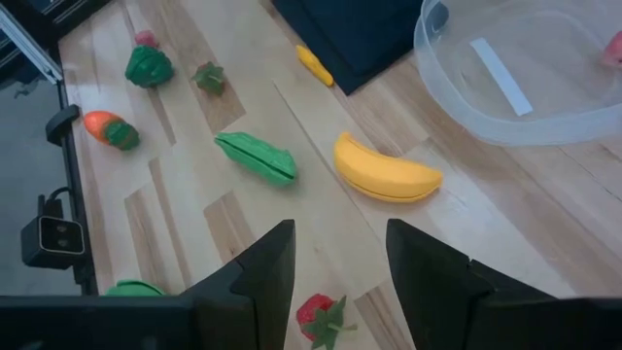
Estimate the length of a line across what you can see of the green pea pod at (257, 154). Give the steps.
True size: about 2.9 cm
Edge pixels: (249, 168), (265, 142)
Size in the image = sqrt((265 - 249)^2 + (168 - 142)^2) = 31 px
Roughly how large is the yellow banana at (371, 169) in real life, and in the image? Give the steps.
True size: about 8.3 cm
Edge pixels: (334, 153), (429, 194)
Size in the image = sqrt((429 - 334)^2 + (194 - 153)^2) = 103 px
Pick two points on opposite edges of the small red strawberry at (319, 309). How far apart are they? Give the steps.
True size: about 3.2 cm
Edge pixels: (311, 296), (336, 333)
Size in the image = sqrt((336 - 311)^2 + (333 - 296)^2) = 45 px
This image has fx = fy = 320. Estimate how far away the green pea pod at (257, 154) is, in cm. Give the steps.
Depth = focal length * true size / size in the image = 320 * 2.9 / 31 = 29.9 cm
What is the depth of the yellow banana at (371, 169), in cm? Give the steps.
Depth = focal length * true size / size in the image = 320 * 8.3 / 103 = 25.8 cm
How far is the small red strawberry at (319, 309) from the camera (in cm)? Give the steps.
Depth = focal length * true size / size in the image = 320 * 3.2 / 45 = 22.8 cm
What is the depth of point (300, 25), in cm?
36.8
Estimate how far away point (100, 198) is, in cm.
38.0
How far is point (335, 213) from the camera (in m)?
0.281
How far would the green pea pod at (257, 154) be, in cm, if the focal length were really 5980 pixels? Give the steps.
Depth = focal length * true size / size in the image = 5980 * 2.9 / 31 = 559.4 cm
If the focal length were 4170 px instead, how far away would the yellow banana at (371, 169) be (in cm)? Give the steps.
Depth = focal length * true size / size in the image = 4170 * 8.3 / 103 = 336.0 cm
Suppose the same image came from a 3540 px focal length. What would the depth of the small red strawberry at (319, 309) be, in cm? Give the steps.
Depth = focal length * true size / size in the image = 3540 * 3.2 / 45 = 251.7 cm
